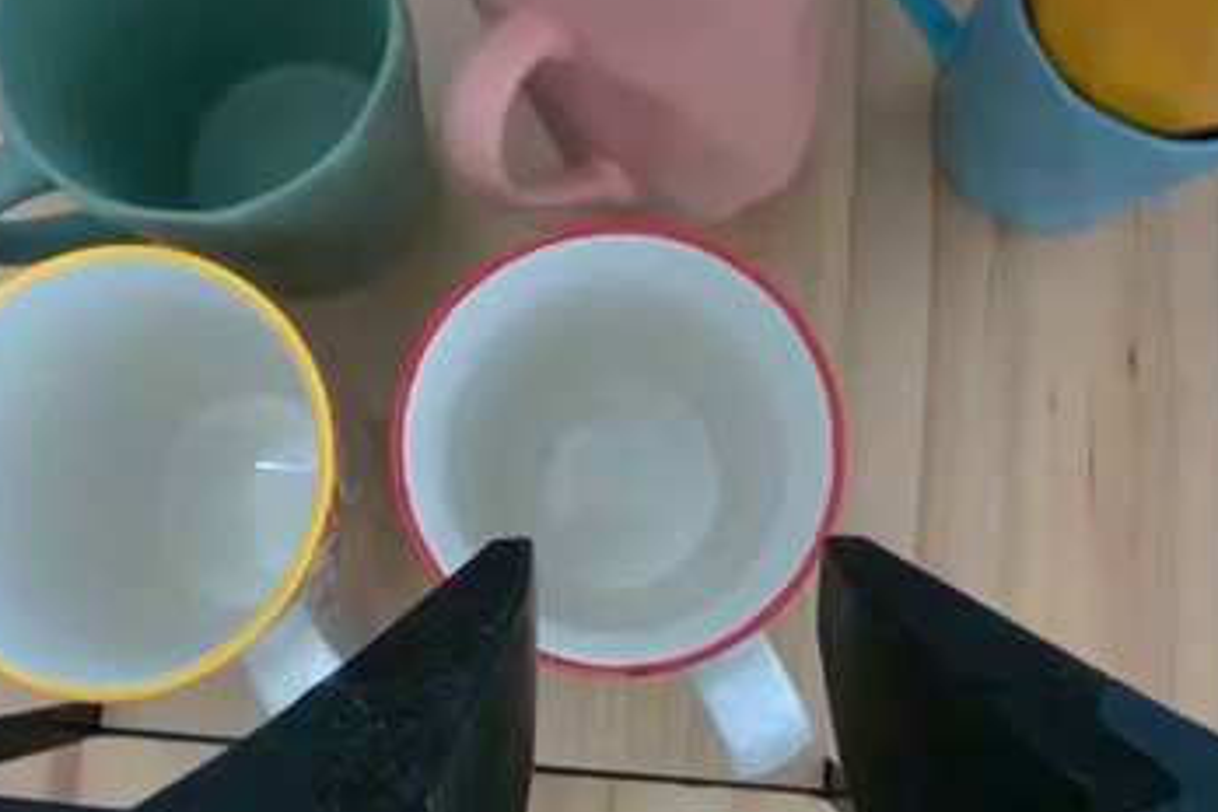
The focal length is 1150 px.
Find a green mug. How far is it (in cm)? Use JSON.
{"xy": [197, 57], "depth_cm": 31.3}
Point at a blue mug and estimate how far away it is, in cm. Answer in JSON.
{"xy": [1013, 99], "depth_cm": 30.3}
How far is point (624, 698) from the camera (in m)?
0.34
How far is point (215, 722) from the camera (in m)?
0.34
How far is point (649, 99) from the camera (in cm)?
25.2
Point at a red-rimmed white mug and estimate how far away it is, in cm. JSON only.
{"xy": [617, 453], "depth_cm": 31.3}
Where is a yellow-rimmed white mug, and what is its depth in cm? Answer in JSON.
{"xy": [120, 470], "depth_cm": 27.7}
